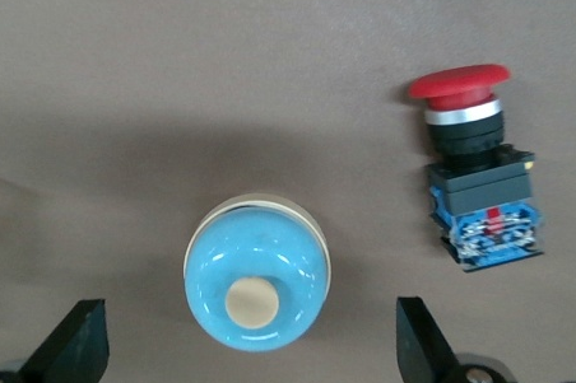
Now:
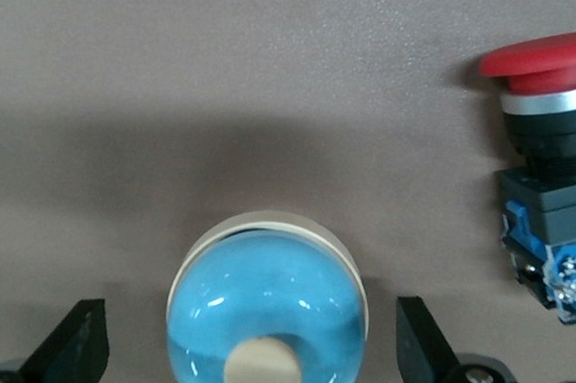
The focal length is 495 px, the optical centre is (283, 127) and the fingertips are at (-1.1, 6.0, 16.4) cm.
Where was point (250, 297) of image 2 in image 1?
[244, 252]
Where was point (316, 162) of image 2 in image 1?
[293, 158]
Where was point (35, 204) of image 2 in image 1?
[86, 188]
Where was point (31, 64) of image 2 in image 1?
[84, 85]
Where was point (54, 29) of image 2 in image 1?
[101, 60]
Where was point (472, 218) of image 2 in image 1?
[408, 199]
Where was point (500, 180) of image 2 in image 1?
[427, 171]
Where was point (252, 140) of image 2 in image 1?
[246, 141]
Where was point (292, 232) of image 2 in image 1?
[275, 208]
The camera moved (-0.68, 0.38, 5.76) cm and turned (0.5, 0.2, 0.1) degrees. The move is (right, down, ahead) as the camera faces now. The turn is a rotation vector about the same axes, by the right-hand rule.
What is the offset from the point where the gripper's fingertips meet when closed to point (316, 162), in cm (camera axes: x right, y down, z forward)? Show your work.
In image 1: (293, 158)
Lens distortion: small
Corrected for the turn = (293, 158) rotated by (-0.5, -0.2, -0.1) degrees = (291, 162)
Disparity in x = 291 - 316 = -25 px
Pixels from centre = 291 - 283 = 8 px
Depth = (focal length * move right - pixels from centre * move ahead) / disparity = (495 * (-0.68) - 8 * 5.76) / (-25) = (-336.6 - 46.08) / (-25) = -382.68 / (-25) = 15.3 cm
Right of the camera = (x - centre x) * depth / focal length = (316 - 283) * 15.3 / 495 = 1.0 cm
Down from the camera = (y - centre y) * depth / focal length = (162 - 127) * 15.3 / 495 = 1.1 cm
From the fingertips = (right, down, depth) - fingertips = (1.0, 1.1, 15.3) - (-1.1, 6.0, 16.4) = (2.1, -4.9, -1.1) cm
Between the fingers? no
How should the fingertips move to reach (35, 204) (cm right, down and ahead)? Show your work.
In image 1: (86, 188)
Lens distortion: small
Corrected for the turn = (86, 188) rotated by (-0.5, -0.2, -0.1) degrees = (84, 193)
Disparity in x = 84 - 35 = 49 px
Pixels from centre = 84 - 283 = -199 px
Depth = (focal length * move right - pixels from centre * move ahead) / disparity = (495 * (-0.68) - (-199) * 5.76) / 49 = (-336.6 - (-1146.24)) / 49 = 809.64 / 49 = 16.5 cm
Right of the camera = (x - centre x) * depth / focal length = (35 - 283) * 16.5 / 495 = -8.3 cm
Down from the camera = (y - centre y) * depth / focal length = (204 - 127) * 16.5 / 495 = 2.6 cm
From the fingertips = (right, down, depth) - fingertips = (-8.3, 2.6, 16.5) - (-1.1, 6.0, 16.4) = (-7.2, -3.4, 0.1) cm
Between the fingers? no
